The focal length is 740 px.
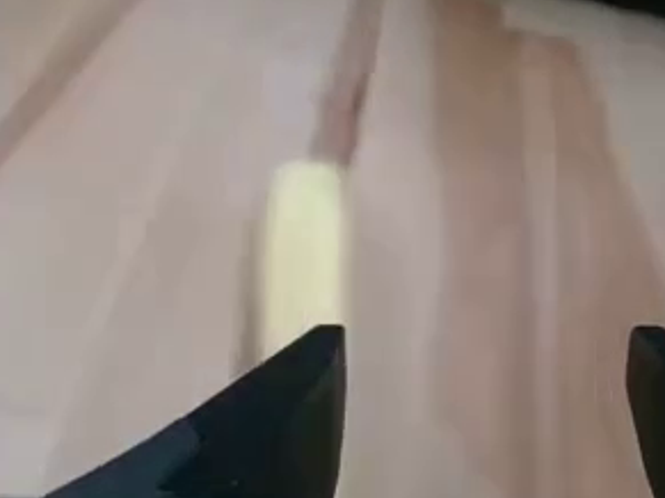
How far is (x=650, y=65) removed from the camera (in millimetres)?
255

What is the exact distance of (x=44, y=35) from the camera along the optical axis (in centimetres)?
22.1

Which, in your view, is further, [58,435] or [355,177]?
[355,177]

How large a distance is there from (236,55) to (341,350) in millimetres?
148

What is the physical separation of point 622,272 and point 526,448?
2.41 inches

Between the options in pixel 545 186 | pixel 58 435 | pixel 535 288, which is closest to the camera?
pixel 58 435

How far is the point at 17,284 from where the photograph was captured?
162mm

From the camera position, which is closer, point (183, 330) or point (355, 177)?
point (183, 330)

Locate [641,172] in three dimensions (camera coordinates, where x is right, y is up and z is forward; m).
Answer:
(0.093, 0.023, 0.213)

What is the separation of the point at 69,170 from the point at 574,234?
12.8cm

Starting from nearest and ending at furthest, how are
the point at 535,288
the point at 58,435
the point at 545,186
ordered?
the point at 58,435
the point at 535,288
the point at 545,186

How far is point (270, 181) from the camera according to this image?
0.630 ft

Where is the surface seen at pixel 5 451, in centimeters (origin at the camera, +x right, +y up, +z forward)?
(-5.7, -3.5, 13.8)

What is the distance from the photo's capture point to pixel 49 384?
14.8 centimetres

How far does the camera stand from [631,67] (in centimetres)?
25.2

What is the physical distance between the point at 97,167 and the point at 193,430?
4.98 inches

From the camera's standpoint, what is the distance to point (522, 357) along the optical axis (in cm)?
16.4

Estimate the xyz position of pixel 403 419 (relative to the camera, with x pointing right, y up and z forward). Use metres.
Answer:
(0.015, -0.034, 0.150)

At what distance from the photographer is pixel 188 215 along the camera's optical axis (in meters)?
0.181

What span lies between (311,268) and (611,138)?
0.364ft

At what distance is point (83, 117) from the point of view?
19.9cm

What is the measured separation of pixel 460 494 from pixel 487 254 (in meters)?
0.064
